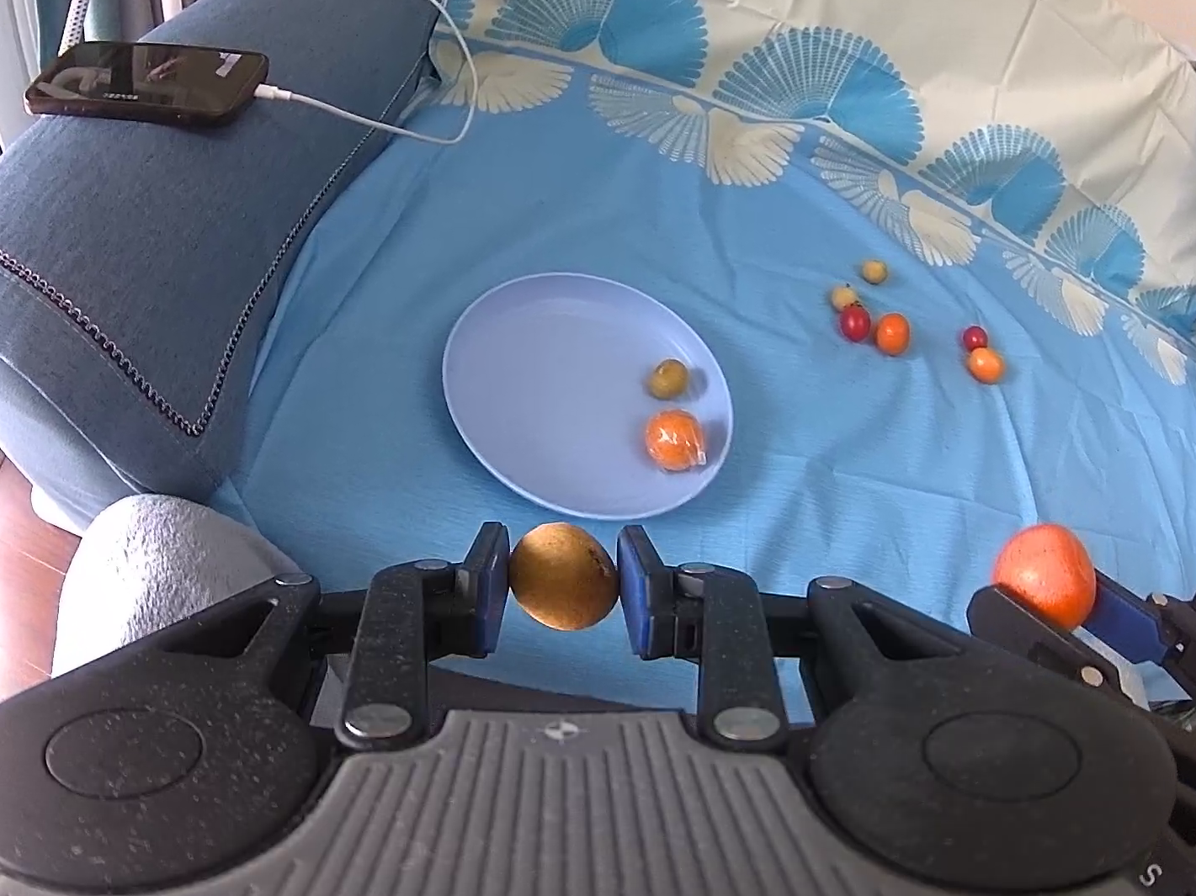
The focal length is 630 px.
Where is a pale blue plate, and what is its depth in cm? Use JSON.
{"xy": [549, 362], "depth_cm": 43.0}
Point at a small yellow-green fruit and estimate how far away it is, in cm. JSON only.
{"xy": [563, 579], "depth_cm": 13.2}
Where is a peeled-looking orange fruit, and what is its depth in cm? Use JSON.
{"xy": [1044, 563], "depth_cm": 13.3}
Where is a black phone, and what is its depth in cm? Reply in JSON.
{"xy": [132, 81], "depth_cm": 27.7}
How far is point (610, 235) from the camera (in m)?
0.533
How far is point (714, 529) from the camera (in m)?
0.386
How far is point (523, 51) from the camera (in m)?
0.668
